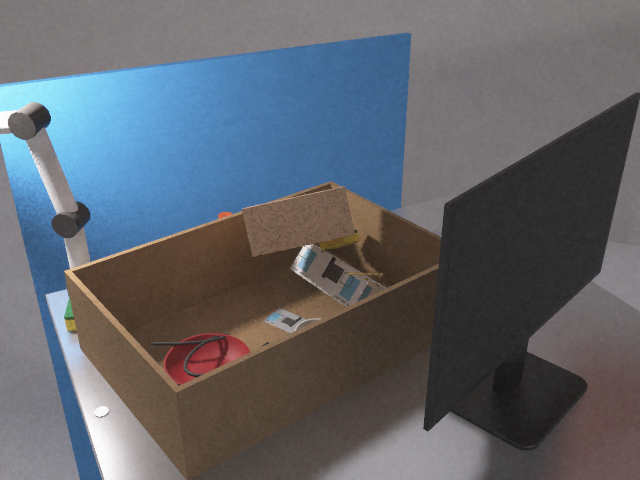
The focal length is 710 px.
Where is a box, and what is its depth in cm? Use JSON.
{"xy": [333, 276], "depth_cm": 138.0}
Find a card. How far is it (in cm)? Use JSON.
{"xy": [284, 320], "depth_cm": 138.0}
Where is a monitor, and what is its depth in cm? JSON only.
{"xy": [522, 279], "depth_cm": 102.9}
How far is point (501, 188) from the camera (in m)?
0.87
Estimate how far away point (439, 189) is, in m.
3.79
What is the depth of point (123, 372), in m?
1.13
